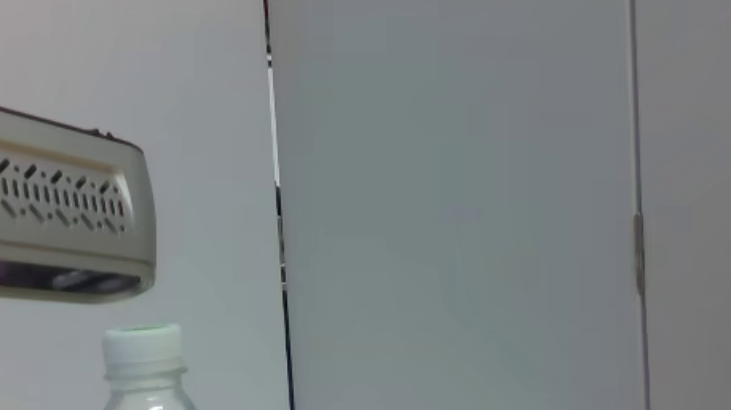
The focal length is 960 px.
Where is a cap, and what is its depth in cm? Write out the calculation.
Pixel: (146, 350)
Opposite edges: (105, 355), (181, 346)
Span in the image = √((181 − 105)² + (355 − 346)²) = 77 px
Actual span ≈ 2.9 cm
Depth = focal length × actual span / span in the image = 960 × 2.9 / 77 = 36.2 cm
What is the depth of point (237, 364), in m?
0.88
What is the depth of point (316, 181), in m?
0.84
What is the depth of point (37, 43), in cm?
78.0
